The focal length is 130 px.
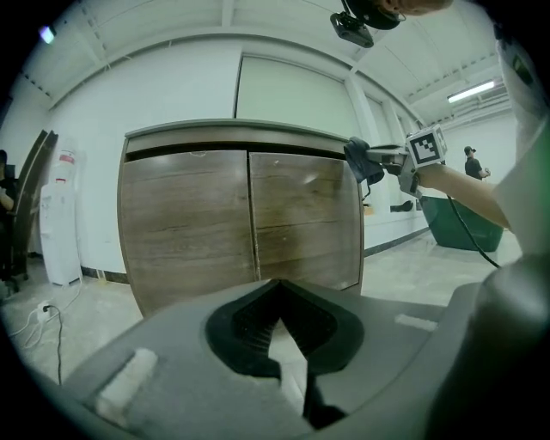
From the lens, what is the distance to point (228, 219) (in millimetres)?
303

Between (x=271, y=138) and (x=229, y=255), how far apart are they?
1.086ft

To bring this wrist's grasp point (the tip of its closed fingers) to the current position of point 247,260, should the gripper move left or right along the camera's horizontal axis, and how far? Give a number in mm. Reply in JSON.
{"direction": "left", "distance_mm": 82}

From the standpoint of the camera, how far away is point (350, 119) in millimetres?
1293

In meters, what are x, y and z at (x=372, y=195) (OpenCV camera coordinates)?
(1.148, -0.266, 1.323)

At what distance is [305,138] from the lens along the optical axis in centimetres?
35.3

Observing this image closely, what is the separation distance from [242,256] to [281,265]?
10.6 cm

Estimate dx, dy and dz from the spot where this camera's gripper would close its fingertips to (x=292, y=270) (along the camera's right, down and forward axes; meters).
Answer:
(0.038, 0.094, 0.237)

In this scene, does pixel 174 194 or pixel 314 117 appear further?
pixel 314 117

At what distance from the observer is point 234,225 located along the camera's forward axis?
30.8cm

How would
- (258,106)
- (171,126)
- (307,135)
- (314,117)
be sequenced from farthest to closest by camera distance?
(314,117) > (258,106) > (307,135) > (171,126)

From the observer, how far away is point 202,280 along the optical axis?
0.285 m

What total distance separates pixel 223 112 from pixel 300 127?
2.731 feet

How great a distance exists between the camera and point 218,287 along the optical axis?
0.972 feet

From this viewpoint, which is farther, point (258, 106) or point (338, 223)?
point (258, 106)

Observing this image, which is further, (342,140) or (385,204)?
(385,204)

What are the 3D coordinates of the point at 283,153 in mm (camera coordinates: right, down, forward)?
(20, -180, 338)

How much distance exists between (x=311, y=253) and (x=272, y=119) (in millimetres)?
1227

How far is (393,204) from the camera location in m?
1.531

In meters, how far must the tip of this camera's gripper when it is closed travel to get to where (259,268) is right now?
0.235

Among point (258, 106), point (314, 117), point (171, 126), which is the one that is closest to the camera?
point (171, 126)

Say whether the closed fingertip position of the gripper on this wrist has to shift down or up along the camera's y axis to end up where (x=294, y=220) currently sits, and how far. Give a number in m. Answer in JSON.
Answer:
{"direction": "up", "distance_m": 0.046}

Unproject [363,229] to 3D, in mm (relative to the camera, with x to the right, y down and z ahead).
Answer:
(313, 40, 410)

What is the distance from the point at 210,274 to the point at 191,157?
0.981 ft

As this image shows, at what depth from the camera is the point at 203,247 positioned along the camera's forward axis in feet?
0.942

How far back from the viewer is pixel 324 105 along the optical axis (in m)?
1.185

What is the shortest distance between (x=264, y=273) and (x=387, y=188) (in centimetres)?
174.8
